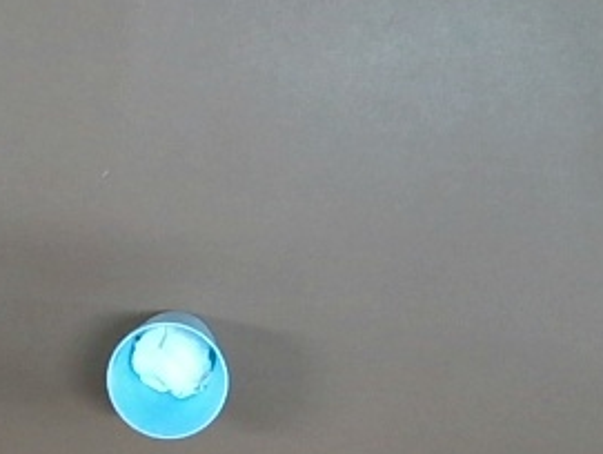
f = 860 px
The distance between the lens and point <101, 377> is 24 in.
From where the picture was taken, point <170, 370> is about 23 in away.
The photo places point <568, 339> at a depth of 25 in.
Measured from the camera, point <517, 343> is 25 in away.
